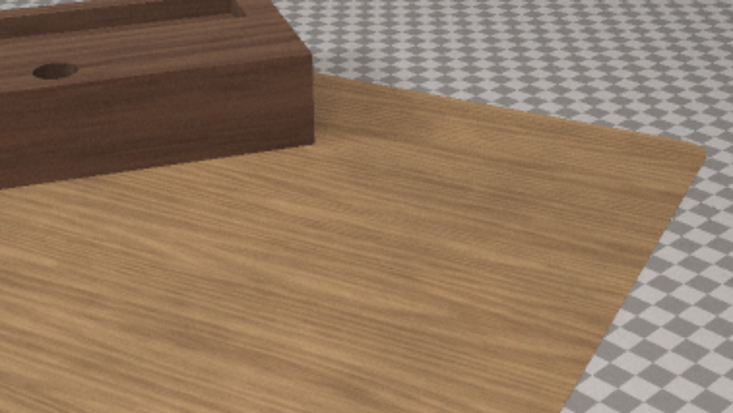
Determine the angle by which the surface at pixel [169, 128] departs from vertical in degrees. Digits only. 0
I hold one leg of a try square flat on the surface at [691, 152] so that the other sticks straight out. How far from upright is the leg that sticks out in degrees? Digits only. 1
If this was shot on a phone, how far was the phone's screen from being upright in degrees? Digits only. 28
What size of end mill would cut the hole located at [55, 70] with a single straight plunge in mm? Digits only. 18
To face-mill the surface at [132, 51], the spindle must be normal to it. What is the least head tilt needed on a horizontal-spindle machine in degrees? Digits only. 90
